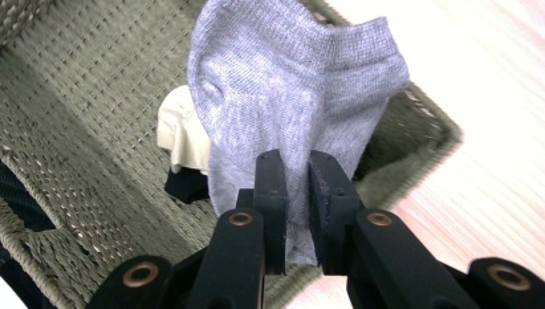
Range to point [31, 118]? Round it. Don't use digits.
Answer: twelve inches
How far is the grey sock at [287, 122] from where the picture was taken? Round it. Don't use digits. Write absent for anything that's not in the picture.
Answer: four inches
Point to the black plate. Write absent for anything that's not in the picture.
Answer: absent
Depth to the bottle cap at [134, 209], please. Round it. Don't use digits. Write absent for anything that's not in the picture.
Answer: absent
